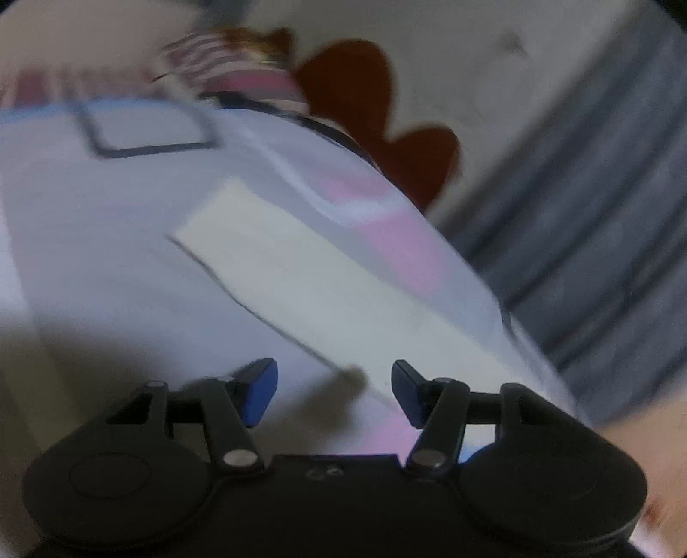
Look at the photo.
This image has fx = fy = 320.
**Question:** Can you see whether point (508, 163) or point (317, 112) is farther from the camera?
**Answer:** Point (317, 112)

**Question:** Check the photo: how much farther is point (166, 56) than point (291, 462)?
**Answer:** 830 millimeters

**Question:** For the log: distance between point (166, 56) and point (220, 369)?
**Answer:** 1414 millimeters

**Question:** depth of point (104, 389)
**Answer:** 97 millimeters

